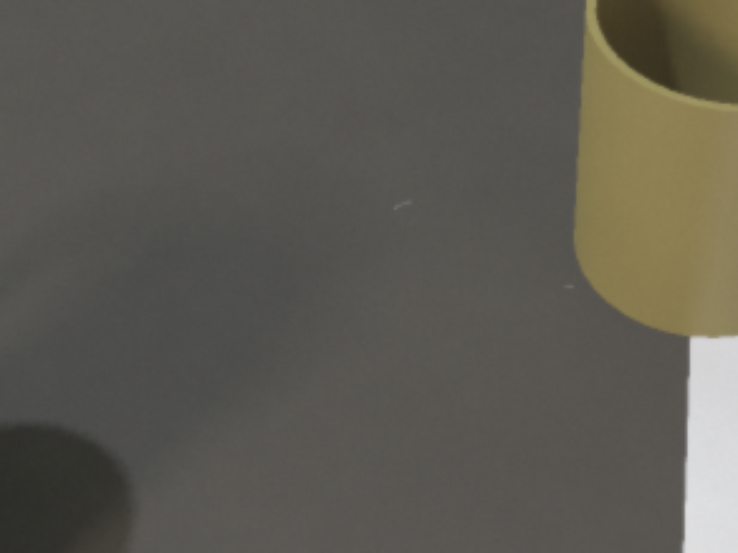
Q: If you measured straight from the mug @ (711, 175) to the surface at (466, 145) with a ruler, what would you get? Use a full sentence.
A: The mug @ (711, 175) and the surface at (466, 145) are 6 in apart.
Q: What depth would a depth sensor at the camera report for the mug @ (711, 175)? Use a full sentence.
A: The camera sees the mug @ (711, 175) at a depth of 18 in.
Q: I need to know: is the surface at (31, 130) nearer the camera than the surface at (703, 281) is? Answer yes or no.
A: no
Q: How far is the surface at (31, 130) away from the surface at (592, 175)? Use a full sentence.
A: The surface at (31, 130) and the surface at (592, 175) are 9 in apart.
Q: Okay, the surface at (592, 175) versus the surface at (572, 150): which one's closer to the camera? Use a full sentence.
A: From the camera's viewpoint, the closer of the surface at (592, 175) and the surface at (572, 150) is the surface at (592, 175).
